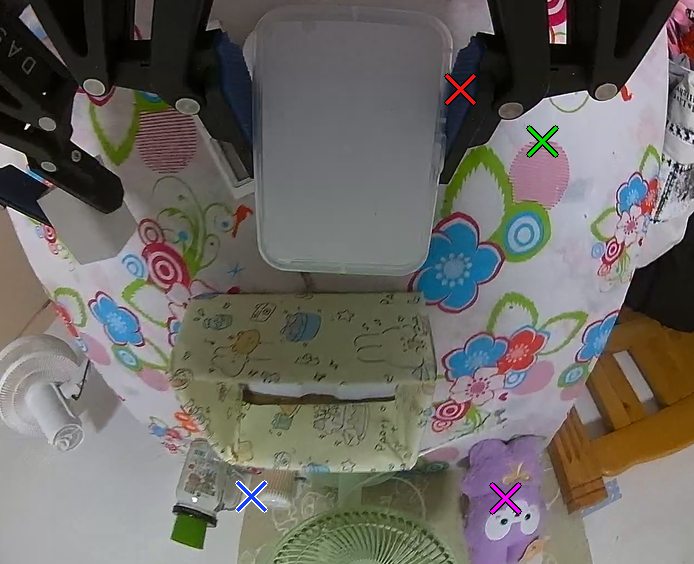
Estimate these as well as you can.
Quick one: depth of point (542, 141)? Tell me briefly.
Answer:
From the lens, point (542, 141) is about 20.7 cm away.
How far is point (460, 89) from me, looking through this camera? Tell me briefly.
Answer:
The range from the camera to point (460, 89) is 7.4 cm.
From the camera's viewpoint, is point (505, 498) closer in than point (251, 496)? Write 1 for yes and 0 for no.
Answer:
1
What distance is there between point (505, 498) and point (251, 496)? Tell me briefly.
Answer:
Point (251, 496) lies at a distance from point (505, 498) of about 43.9 cm.
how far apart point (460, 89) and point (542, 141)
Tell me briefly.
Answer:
Taking depth into account, point (460, 89) and point (542, 141) are 18.5 cm apart.
